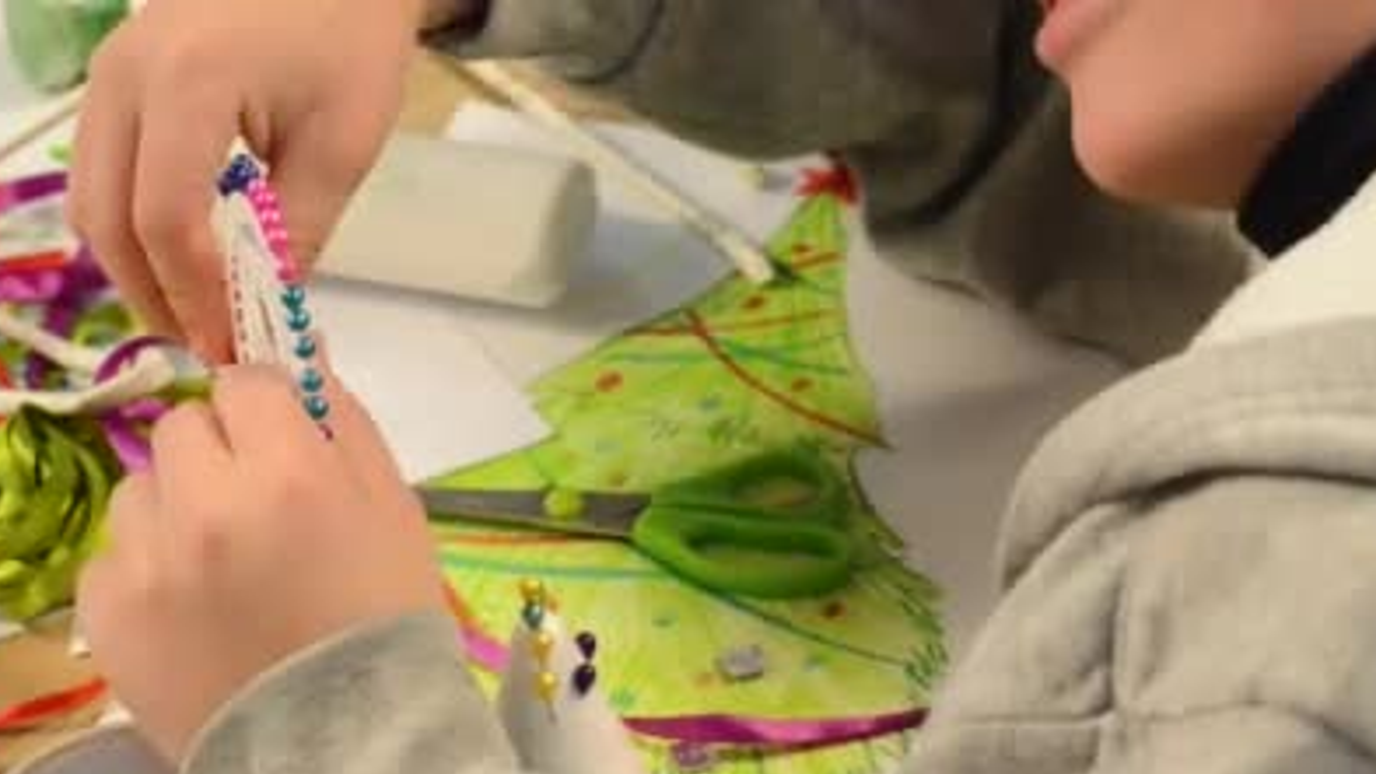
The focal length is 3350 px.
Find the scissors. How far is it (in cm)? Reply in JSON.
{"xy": [702, 523], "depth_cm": 95.8}
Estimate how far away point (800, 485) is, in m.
0.99
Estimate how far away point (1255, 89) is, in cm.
82.7
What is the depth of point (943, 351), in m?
1.05
